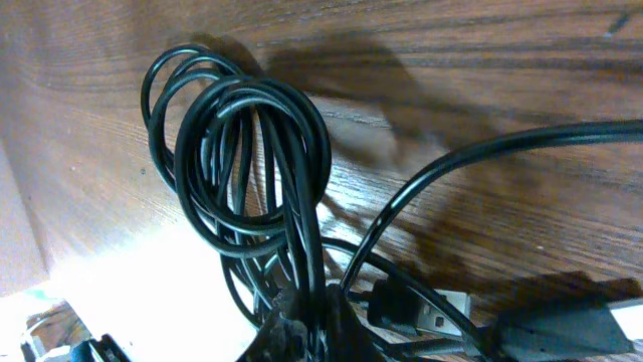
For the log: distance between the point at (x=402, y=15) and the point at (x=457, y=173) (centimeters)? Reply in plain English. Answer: In the real scene, the point at (x=402, y=15) and the point at (x=457, y=173) are separated by 4.3 centimetres, point to point.
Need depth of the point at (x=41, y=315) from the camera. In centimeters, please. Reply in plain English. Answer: The distance between the camera and the point at (x=41, y=315) comes out to 192.8 centimetres.
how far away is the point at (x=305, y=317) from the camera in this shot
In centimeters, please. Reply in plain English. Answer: Seen from the camera, the point at (x=305, y=317) lies at a depth of 7.6 centimetres.
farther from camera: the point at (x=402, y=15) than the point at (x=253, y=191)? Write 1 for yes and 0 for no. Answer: 0
